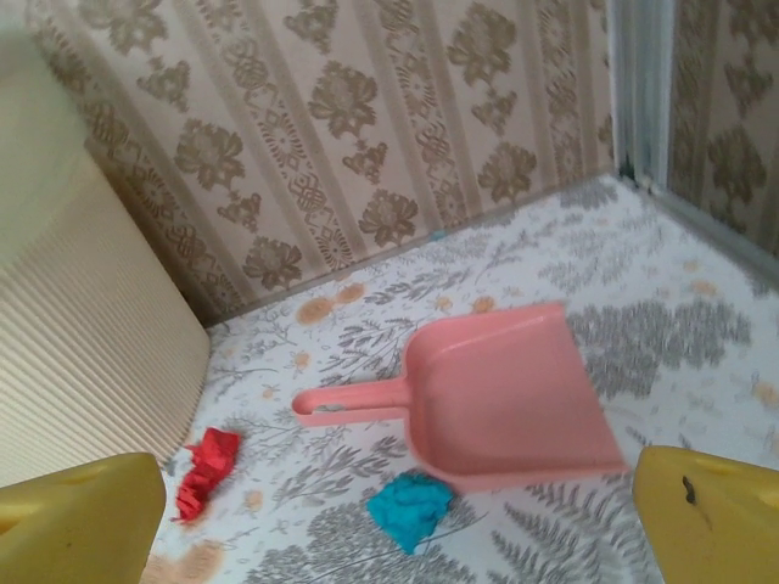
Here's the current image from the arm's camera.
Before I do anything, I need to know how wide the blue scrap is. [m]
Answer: 0.043 m
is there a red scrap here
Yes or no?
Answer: Yes
